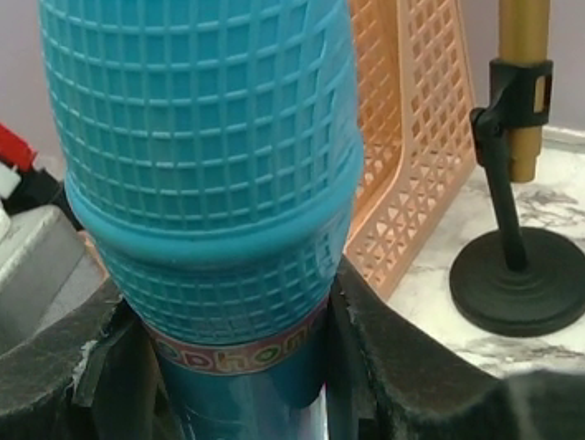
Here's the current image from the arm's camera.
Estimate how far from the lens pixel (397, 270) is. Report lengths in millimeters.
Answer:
About 579 mm.
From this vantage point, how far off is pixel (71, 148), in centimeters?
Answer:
About 8.5 cm.
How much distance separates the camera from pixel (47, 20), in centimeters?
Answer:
About 7.6 cm.
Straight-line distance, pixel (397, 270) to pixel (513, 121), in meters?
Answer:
About 0.178 m.
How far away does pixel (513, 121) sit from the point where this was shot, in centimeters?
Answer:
About 45.6 cm.
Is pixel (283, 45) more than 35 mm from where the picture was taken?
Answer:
Yes.
